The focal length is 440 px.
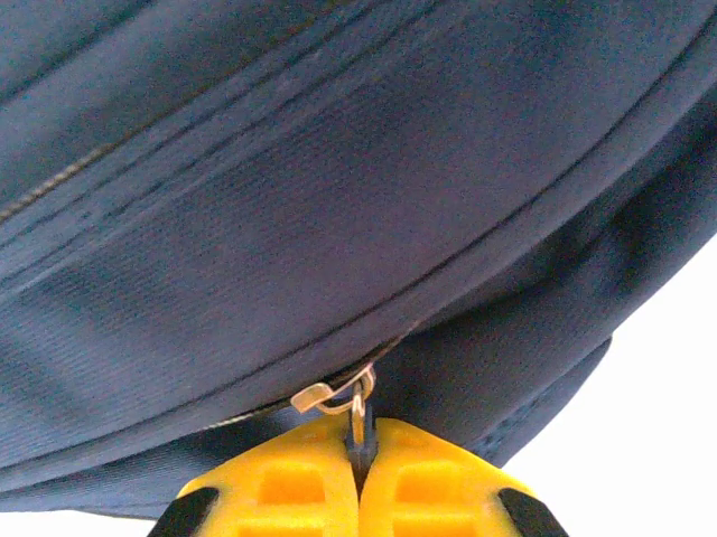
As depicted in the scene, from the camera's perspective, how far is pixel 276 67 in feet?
0.188

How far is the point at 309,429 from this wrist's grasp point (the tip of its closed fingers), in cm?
1.7

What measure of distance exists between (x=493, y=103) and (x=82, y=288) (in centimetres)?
6.7

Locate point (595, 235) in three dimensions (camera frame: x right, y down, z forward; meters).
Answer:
(0.052, -0.007, 0.096)

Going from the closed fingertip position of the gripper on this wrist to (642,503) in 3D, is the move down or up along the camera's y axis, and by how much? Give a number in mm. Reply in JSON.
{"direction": "down", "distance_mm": 55}

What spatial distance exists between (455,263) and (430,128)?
0.022 meters

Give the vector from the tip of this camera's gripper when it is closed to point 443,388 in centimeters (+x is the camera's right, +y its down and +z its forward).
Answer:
(1.7, -0.9, 0.4)

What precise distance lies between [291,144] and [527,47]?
0.037m

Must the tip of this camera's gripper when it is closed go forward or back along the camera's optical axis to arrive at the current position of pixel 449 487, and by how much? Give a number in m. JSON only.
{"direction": "back", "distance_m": 0.023}

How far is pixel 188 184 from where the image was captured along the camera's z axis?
6.0 cm

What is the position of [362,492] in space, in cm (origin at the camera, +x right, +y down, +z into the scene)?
(0.0, 3.4, 6.6)

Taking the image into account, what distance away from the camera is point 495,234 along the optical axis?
7.2 cm

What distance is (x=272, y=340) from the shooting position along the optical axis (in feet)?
0.242

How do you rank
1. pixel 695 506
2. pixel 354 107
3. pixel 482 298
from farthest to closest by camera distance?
1. pixel 695 506
2. pixel 482 298
3. pixel 354 107

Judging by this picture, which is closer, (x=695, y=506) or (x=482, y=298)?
(x=482, y=298)

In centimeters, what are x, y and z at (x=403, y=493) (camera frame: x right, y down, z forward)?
(0.7, 3.6, 6.9)

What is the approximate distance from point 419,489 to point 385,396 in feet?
0.085

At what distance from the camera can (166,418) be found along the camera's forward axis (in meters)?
0.076

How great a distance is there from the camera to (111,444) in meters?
0.077

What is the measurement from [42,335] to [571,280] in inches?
3.94

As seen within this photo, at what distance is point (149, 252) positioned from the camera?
64mm

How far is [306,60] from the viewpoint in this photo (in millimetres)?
57

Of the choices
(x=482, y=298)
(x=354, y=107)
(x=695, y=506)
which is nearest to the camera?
(x=354, y=107)

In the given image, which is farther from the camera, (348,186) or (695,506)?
(695,506)

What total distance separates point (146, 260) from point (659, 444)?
0.176m

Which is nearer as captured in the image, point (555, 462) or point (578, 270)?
point (578, 270)

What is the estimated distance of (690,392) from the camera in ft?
0.464
